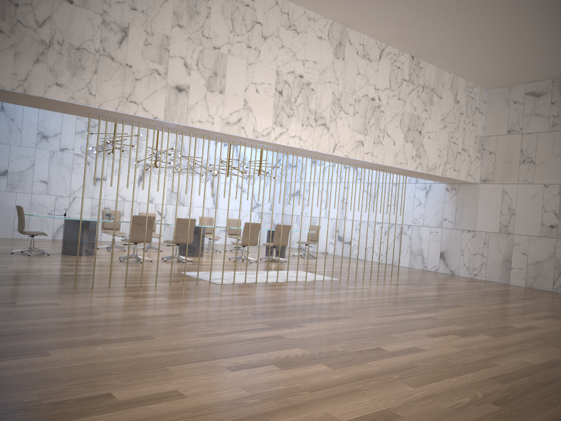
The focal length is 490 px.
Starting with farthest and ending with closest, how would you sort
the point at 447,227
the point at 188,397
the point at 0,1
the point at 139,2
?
the point at 447,227
the point at 139,2
the point at 0,1
the point at 188,397

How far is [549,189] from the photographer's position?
1144 centimetres

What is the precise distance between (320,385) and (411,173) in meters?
8.70

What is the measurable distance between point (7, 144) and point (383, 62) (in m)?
9.92

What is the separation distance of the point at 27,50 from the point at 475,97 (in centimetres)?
1043

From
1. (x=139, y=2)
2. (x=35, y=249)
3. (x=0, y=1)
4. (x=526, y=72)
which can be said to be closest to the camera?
(x=0, y=1)

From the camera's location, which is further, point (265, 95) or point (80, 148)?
point (80, 148)

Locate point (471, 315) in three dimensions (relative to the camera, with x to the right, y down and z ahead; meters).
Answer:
(2.87, 1.58, 7.31)

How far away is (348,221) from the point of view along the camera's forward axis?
53.7ft

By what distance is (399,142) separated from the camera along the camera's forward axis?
10612 millimetres

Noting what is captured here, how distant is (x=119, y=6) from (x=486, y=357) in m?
6.33

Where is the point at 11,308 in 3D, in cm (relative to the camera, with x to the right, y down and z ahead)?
(-295, 108, 533)

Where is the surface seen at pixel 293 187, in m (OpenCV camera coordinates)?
(0.50, -0.87, 18.69)

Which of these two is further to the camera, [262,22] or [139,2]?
[262,22]

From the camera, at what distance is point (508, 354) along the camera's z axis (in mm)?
5171

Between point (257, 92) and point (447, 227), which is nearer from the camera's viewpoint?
point (257, 92)

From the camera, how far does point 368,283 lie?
10.1 metres

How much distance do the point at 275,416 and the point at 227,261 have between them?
884 centimetres

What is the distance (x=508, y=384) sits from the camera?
4148mm

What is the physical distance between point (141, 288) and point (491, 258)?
29.8ft

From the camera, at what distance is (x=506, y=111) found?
12379 mm

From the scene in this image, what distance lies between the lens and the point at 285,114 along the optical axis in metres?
8.58

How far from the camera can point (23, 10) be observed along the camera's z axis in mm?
5933
